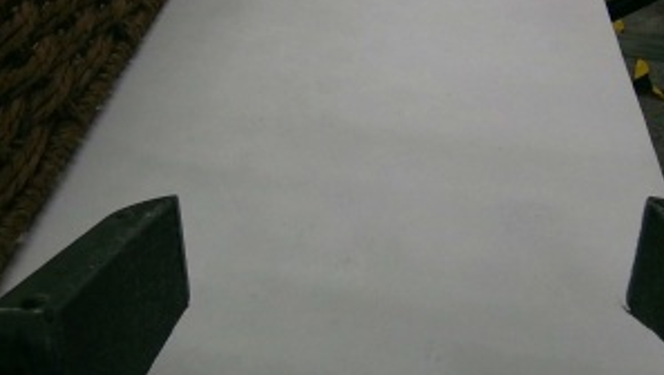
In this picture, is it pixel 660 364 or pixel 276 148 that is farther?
pixel 276 148

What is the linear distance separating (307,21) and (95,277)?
225 millimetres

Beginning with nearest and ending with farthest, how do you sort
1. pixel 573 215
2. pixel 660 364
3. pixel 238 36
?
pixel 660 364
pixel 573 215
pixel 238 36

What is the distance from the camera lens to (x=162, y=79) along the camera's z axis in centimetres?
23.7

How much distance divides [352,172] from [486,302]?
7.4 centimetres

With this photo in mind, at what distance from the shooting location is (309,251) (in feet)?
0.598

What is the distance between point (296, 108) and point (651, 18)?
5.140ft

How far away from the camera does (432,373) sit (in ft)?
0.512

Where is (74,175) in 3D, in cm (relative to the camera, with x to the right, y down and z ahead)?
(-10.4, -0.5, 20.4)

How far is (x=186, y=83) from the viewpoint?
236mm

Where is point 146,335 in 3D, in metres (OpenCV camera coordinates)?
(-0.030, 0.024, 0.080)

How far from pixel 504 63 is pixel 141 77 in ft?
0.595

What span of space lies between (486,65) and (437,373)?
0.522 ft

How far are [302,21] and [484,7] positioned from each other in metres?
0.105

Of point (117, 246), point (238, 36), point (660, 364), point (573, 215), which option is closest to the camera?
point (117, 246)

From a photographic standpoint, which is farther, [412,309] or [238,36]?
[238,36]

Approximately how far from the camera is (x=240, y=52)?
0.249 metres

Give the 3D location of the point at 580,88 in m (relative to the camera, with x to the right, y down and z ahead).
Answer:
(0.125, -0.050, 0.237)

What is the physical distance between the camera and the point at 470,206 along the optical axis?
0.194 metres

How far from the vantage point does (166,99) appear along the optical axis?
23.0cm

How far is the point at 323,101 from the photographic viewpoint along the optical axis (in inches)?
9.01

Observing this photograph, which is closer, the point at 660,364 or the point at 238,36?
the point at 660,364

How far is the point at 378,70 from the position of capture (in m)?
0.242
